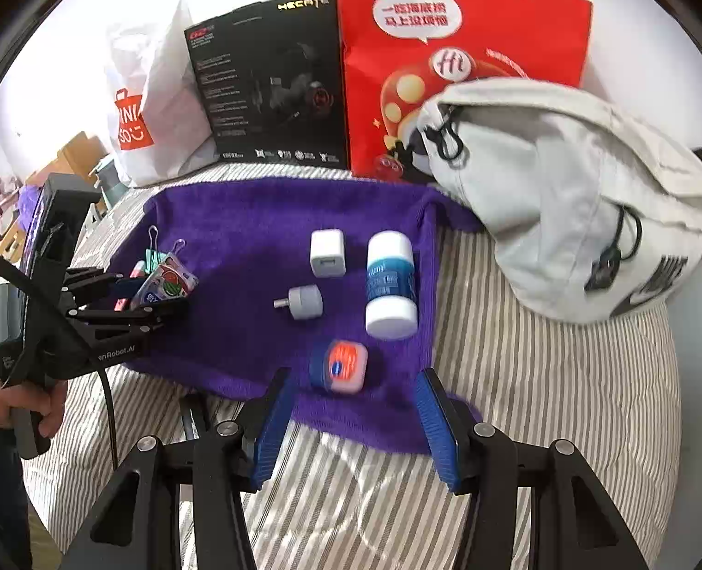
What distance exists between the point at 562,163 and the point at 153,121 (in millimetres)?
446

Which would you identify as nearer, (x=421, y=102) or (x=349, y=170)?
(x=421, y=102)

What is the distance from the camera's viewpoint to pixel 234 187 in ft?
0.937

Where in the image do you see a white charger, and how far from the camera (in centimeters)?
(327,253), 22.0 centimeters

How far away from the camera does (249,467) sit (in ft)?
0.204

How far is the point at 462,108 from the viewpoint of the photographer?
16.3cm

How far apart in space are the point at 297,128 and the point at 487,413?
1.164 ft

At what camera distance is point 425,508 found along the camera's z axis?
0.134 metres

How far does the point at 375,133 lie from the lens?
0.267 meters

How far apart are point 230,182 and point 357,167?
0.487 feet

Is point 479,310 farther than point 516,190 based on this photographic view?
Yes

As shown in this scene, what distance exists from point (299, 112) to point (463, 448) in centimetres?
34.7

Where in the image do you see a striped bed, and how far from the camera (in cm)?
(535,380), 17.7 cm

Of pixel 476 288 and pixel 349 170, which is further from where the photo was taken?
pixel 349 170

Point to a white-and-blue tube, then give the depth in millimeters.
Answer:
(390, 283), 189 millimeters

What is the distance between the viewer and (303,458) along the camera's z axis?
6.29 inches

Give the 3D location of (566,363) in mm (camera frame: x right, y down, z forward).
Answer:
(180, 63, 180)

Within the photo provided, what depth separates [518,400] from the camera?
0.556 ft

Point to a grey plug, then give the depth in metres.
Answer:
(303,303), 0.201 metres

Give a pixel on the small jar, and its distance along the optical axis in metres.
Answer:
[339, 365], 0.173 metres

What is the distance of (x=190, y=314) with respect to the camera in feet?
0.740

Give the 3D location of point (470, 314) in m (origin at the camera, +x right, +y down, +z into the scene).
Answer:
(0.096, 0.023, 0.214)
